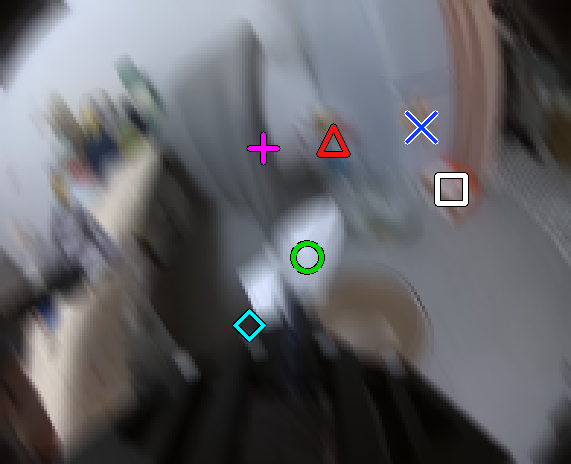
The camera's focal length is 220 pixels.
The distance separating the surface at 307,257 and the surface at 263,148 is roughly 22.7 centimetres.
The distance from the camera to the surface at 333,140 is 83.3 centimetres.
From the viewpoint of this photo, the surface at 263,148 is 30.3 centimetres away.
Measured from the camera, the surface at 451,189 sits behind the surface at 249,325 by 33.2 centimetres.
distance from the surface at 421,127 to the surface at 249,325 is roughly 89.4 centimetres
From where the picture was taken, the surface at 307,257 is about 14.0 centimetres away.
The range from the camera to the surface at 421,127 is 64.3 centimetres.
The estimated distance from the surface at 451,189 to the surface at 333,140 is 59.5 centimetres.
